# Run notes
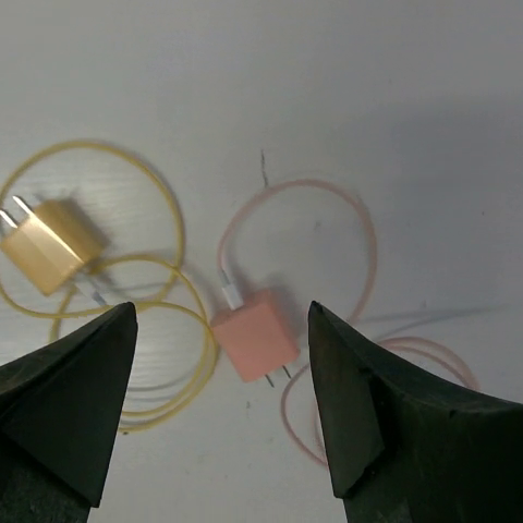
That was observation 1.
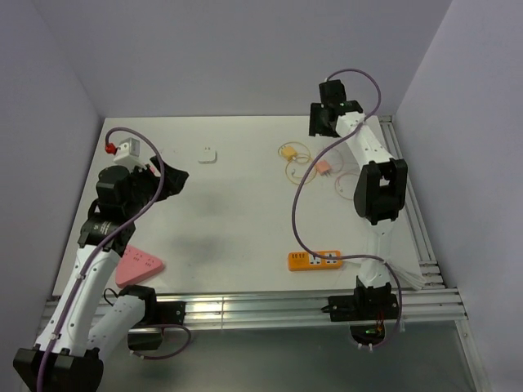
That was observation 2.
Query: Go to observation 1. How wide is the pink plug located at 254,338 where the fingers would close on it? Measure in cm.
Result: Approximately 4.3 cm
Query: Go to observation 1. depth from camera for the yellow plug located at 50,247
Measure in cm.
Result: Approximately 24.7 cm
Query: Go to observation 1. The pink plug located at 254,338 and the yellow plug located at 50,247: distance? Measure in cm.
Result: Approximately 13.1 cm
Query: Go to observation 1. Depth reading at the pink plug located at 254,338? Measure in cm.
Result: Approximately 26.0 cm
